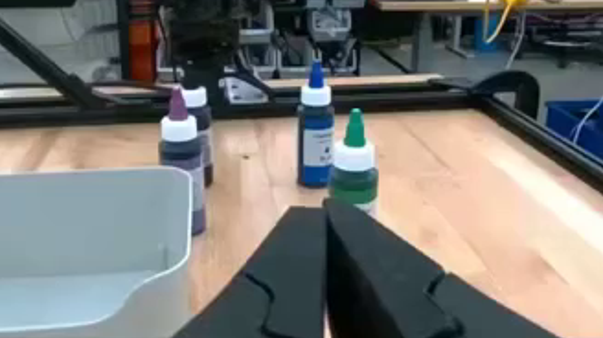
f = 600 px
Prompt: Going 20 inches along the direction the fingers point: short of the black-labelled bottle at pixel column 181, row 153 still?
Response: No.

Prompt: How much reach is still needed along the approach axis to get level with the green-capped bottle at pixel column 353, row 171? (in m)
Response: 0.273

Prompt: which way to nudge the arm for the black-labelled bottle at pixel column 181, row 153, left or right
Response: left

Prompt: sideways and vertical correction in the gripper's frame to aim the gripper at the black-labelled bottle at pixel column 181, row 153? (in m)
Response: 0.076 left and 0.134 down

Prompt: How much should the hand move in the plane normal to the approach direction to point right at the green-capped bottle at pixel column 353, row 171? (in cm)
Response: 5.1 right and 12.1 down

